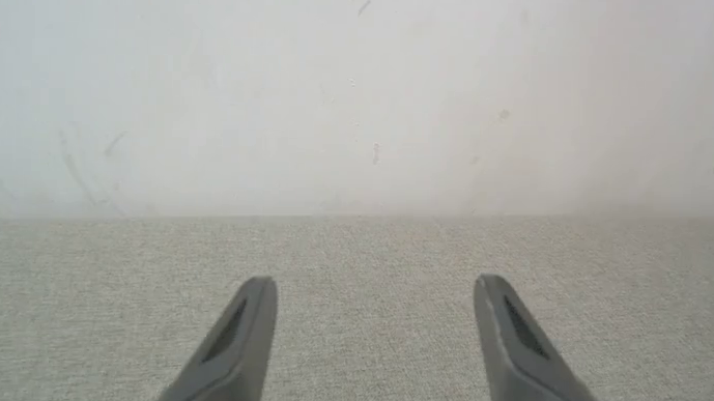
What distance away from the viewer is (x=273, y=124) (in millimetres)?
463

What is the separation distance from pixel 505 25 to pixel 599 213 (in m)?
0.276

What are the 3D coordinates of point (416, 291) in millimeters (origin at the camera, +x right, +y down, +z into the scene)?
(32, 50, 276)

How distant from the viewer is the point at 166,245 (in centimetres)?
31.3

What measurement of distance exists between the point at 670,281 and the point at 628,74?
0.889 feet

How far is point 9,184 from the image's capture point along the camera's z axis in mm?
449

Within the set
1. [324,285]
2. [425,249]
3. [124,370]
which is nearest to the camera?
[124,370]

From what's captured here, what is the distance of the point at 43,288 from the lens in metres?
0.263

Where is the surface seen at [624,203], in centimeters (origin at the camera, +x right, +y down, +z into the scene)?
(32.1, 0.4, 59.5)

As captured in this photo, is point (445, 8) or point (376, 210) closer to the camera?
point (445, 8)

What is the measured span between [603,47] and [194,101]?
1.249 feet

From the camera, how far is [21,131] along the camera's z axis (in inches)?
16.87

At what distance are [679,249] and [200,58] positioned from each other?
39.6cm

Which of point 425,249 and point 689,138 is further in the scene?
point 689,138

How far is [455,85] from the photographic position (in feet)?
1.556

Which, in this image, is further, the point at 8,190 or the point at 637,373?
the point at 8,190

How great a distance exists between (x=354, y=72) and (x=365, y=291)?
23.9cm

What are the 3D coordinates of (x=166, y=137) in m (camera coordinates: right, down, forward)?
(-0.164, -0.053, 0.452)

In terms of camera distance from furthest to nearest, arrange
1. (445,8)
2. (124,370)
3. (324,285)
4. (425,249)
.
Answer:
(445,8), (425,249), (324,285), (124,370)

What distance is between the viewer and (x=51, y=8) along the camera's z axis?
0.384m

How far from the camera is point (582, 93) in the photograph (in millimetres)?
503

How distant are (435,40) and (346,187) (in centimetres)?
16.2

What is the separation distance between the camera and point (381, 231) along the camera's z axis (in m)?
0.342
